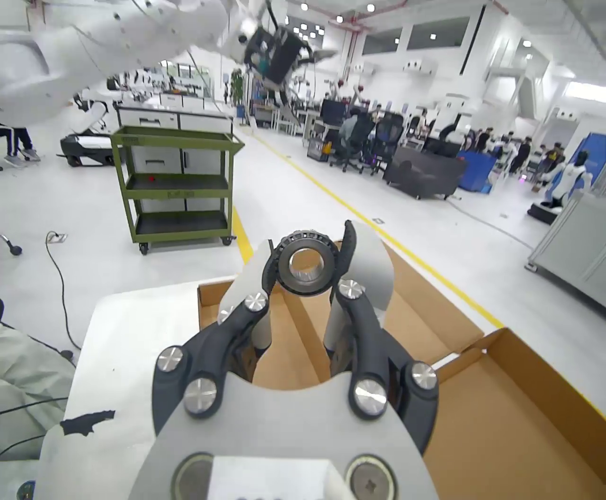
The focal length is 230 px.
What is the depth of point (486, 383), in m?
0.29
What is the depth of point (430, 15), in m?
4.69
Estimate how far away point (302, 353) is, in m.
0.47
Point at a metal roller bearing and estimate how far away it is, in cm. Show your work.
Position in the image: (314, 281)
Edges: (306, 231), (306, 295)
Span in pixels = 295 − 231 = 64 px
Actual span ≈ 3.4 cm
Distance = focal length × actual span / span in pixels = 230 × 3.4 / 64 = 12.2 cm
